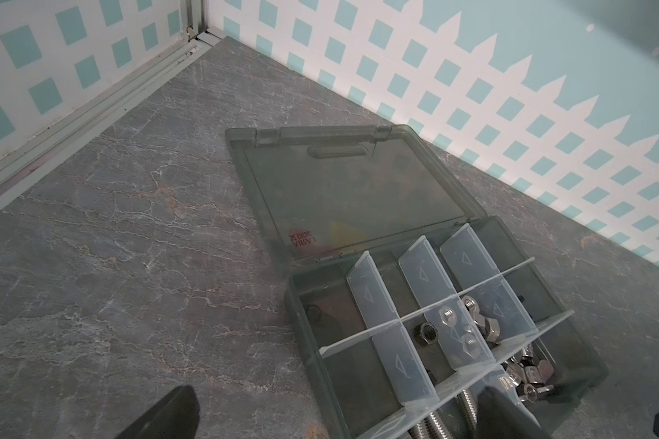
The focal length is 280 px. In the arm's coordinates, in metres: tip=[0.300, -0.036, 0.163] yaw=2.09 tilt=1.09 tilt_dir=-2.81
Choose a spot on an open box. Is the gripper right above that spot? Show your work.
Open box: pixel (293, 288)
Where the gripper would land: (264, 429)
Gap right in the image ≈ 0.005 m
Gap up in the image ≈ 0.089 m
Image right, in the arm's axes = (cos(yaw), sin(yaw)) = (cos(2.09), sin(2.09)) = (-0.496, 0.868)
Image up, in the arm's axes = (-sin(yaw), cos(yaw)) = (-0.868, -0.496)
Move = gap right · image right + gap up · image up = 0.005 · (-0.496, 0.868) + 0.089 · (-0.868, -0.496) = (-0.080, -0.040) m
Target = tip + move = (0.300, -0.036) + (-0.080, -0.040) = (0.220, -0.076) m
Length of the move = √((-0.080)² + (-0.040)²) = 0.089 m
Lined up (within 0.02 m)? 0.089 ≥ 0.02, so no
